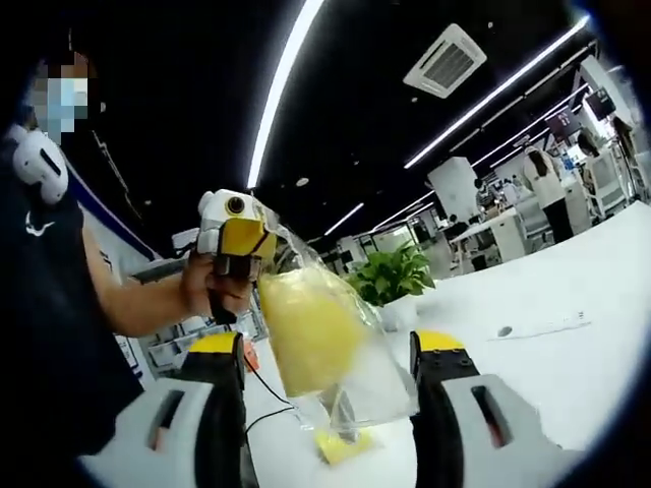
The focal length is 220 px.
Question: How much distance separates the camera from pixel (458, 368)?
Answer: Roughly 0.2 ft

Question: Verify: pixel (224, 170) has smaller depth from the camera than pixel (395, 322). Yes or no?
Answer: No

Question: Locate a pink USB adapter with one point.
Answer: I can't tell, because I don't see any pink USB adapter.

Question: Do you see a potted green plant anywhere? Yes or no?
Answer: Yes

